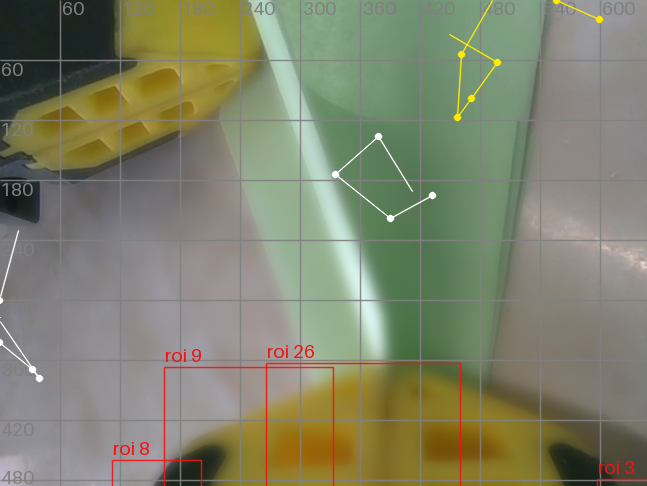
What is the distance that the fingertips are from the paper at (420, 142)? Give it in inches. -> 1.9
